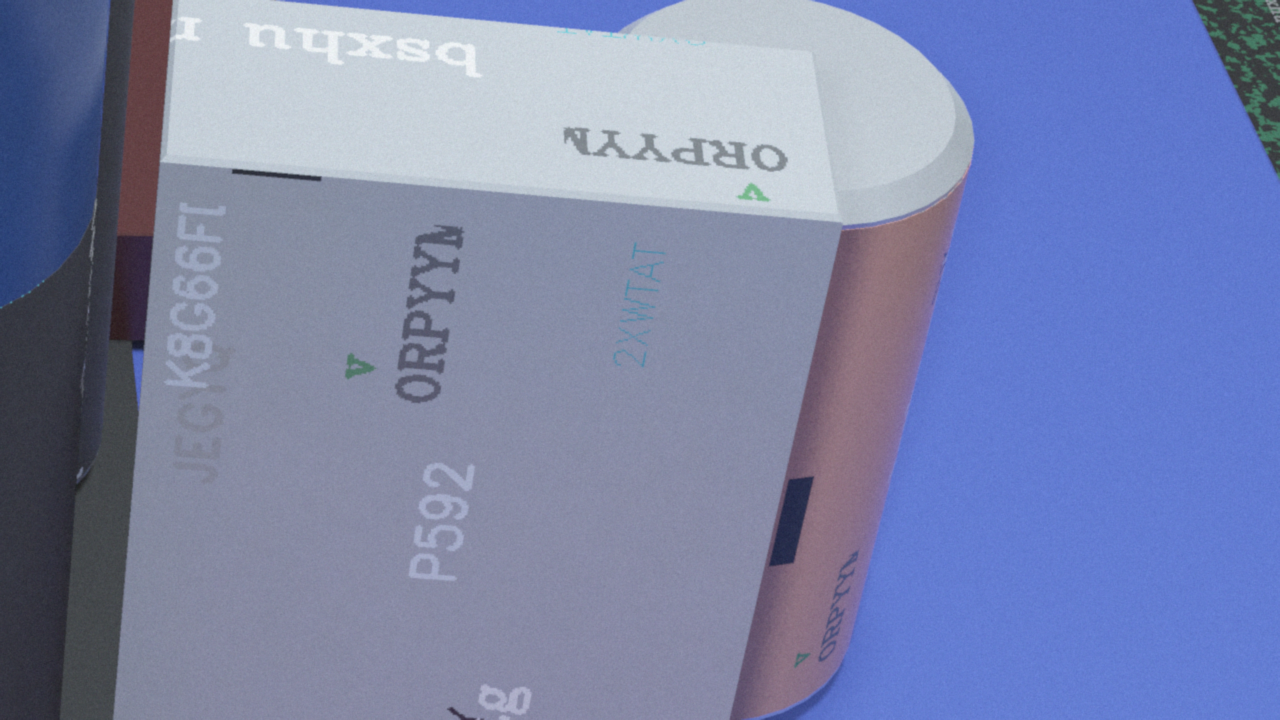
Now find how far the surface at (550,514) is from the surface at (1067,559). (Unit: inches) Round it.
8 in
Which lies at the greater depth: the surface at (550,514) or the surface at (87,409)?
the surface at (87,409)
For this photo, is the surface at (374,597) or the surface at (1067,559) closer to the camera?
the surface at (374,597)
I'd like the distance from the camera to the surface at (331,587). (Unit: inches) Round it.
21 in
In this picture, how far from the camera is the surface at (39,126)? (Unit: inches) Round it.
19 in
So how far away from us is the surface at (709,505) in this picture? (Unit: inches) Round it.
21 in
